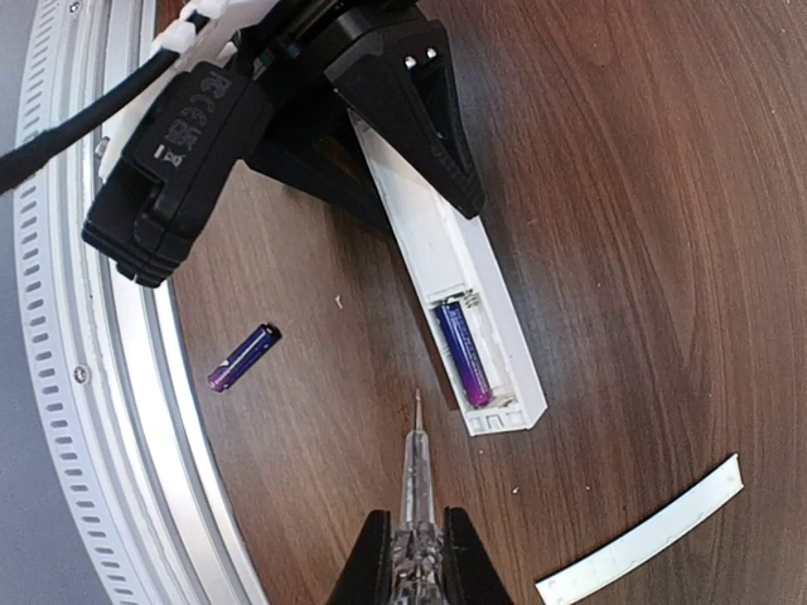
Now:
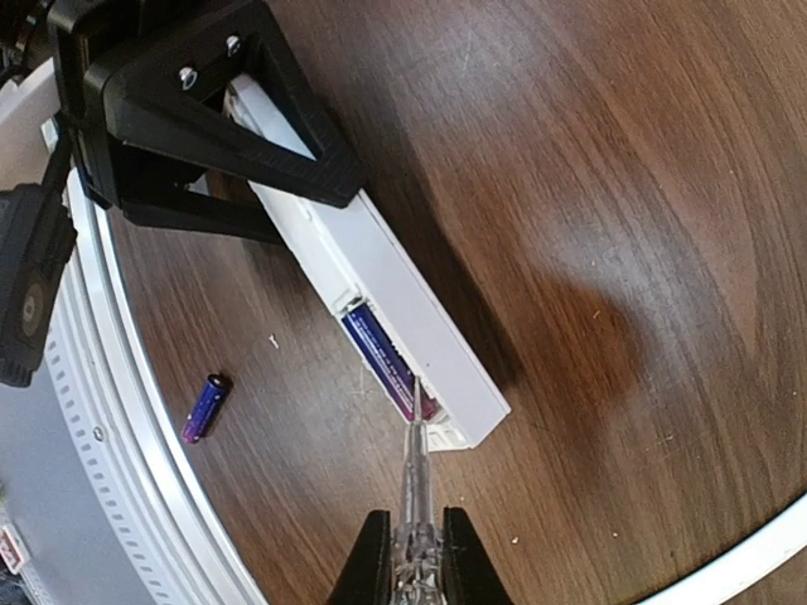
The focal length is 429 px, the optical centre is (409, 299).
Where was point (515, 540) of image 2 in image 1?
[515, 490]
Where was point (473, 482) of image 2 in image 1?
[492, 437]
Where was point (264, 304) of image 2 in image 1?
[336, 268]
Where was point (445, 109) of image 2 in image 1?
[519, 154]
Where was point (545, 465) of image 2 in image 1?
[547, 427]
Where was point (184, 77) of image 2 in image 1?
[408, 63]
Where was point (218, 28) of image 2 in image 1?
[427, 37]
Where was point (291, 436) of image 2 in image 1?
[335, 391]
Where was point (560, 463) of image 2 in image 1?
[557, 426]
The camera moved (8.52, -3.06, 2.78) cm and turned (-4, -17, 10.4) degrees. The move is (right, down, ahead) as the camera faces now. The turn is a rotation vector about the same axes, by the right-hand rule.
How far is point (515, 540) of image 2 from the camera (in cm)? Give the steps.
Same point in image 1: (515, 490)
Lens distortion: too large to triangulate
Depth ≈ 15.6 cm
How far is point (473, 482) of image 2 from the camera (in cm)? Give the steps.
Same point in image 1: (492, 437)
Lens distortion: too large to triangulate
Depth ≈ 15.9 cm
